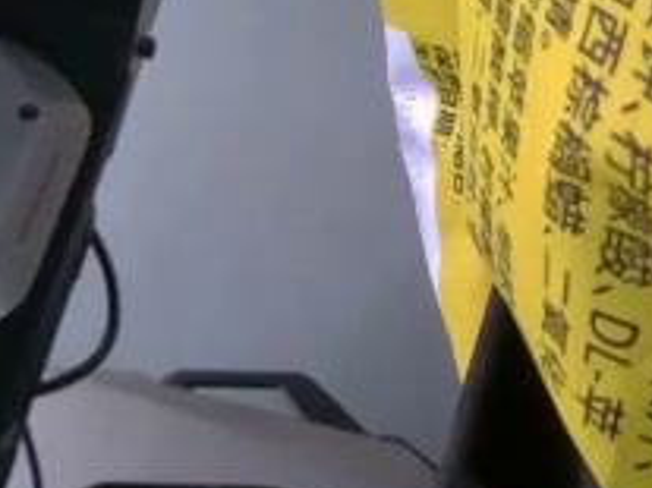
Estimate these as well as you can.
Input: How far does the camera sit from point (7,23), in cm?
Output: ~42.6 cm
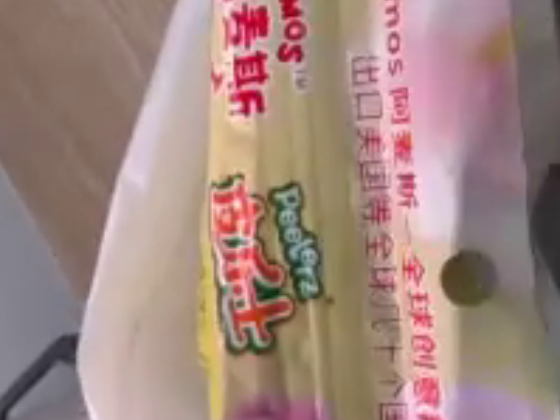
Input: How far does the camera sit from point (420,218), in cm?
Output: ~14.3 cm
